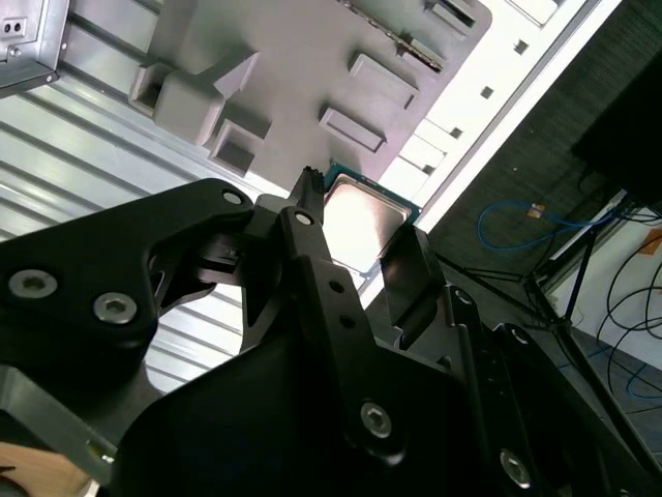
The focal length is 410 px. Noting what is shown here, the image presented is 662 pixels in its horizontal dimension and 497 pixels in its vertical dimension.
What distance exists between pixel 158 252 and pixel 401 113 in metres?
0.295

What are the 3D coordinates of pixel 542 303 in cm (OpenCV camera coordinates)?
(63.1, 17.4, 120.8)

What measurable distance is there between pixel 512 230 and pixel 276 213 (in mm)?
1406

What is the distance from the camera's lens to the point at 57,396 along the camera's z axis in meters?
0.061

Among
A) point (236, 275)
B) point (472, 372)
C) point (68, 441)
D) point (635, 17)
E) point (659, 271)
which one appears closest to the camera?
point (68, 441)

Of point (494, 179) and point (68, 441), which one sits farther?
point (494, 179)

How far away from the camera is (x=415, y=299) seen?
136mm

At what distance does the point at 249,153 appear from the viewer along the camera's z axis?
0.363m

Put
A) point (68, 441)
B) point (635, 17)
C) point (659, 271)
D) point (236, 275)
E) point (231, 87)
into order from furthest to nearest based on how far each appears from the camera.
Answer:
1. point (659, 271)
2. point (635, 17)
3. point (231, 87)
4. point (236, 275)
5. point (68, 441)

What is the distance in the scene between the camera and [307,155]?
1.195 feet

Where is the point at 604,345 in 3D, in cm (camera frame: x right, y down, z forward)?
(101.9, 37.1, 150.3)

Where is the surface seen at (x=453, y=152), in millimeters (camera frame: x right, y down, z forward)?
(111, -83, 368)

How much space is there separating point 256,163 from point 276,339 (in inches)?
12.08

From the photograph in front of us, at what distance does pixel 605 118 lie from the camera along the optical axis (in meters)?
1.156

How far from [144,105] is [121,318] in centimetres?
28.8

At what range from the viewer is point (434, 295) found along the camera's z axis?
0.132 m

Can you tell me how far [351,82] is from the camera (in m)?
0.330

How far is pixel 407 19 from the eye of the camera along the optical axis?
1.000 feet

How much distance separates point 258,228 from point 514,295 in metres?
1.473

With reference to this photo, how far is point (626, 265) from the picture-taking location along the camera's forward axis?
1.267 metres

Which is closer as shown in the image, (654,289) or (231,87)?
(231,87)

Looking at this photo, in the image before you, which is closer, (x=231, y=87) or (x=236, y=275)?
(x=236, y=275)
